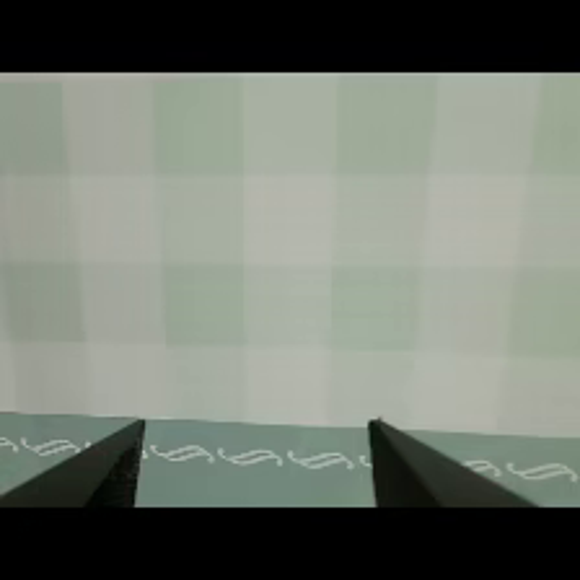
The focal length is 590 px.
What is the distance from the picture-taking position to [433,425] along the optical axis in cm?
29.2

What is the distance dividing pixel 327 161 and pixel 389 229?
0.134 ft

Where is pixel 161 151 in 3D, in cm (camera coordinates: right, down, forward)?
(-4.0, -7.7, 26.7)

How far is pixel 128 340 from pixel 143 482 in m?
0.082

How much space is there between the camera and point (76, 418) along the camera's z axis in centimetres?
31.4

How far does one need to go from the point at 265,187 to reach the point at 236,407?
111 millimetres

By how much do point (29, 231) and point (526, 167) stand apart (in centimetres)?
22.6

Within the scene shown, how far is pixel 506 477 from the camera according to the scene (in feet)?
0.969

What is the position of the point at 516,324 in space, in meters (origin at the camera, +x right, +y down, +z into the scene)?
(0.121, 0.001, 0.272)

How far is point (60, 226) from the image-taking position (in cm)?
28.3

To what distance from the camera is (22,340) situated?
304mm

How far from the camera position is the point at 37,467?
1.067ft

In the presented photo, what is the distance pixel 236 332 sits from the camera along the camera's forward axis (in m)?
0.289

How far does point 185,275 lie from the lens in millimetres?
283

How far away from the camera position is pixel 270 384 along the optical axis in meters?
0.295

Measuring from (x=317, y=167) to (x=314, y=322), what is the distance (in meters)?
0.072

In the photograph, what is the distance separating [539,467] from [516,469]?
1.1cm

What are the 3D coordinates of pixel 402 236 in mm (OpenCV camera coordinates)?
(67, -38, 266)
